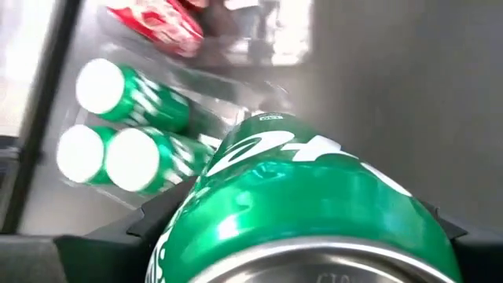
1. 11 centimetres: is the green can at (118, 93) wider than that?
no
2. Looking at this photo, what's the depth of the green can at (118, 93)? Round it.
It's 0.25 metres away.
